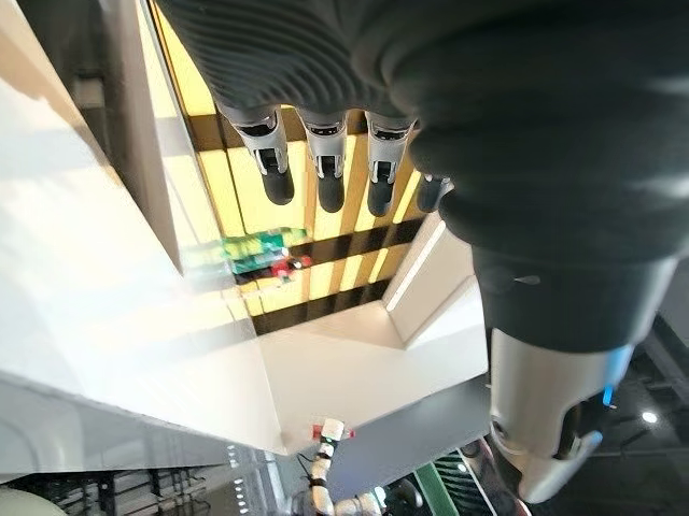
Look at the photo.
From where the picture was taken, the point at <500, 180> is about 2.3 inches away.
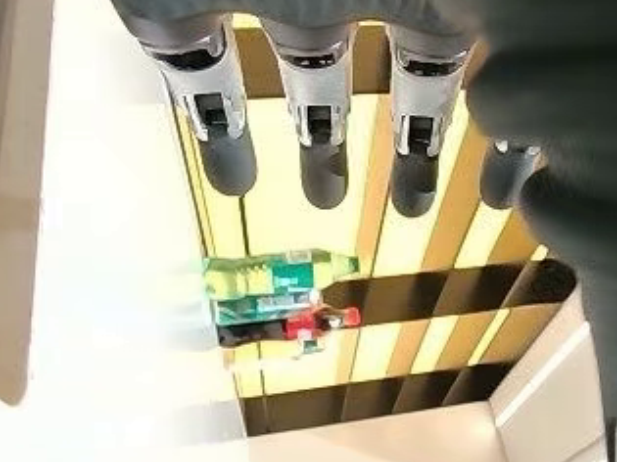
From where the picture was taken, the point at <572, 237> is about 2.7 inches away.
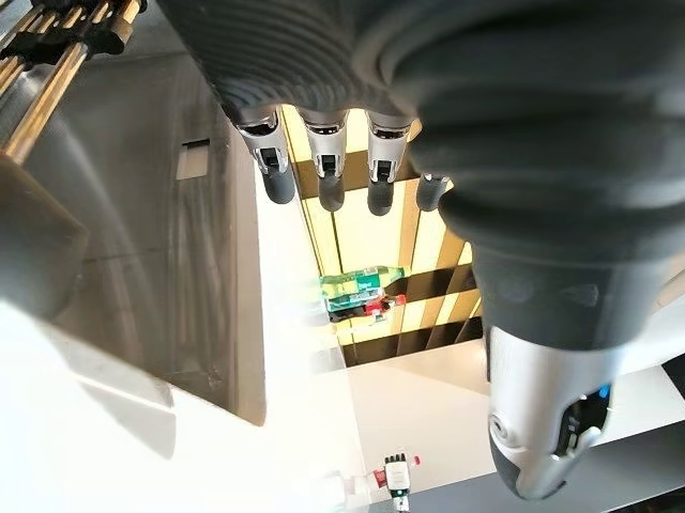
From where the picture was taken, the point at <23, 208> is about 3.2 inches away.
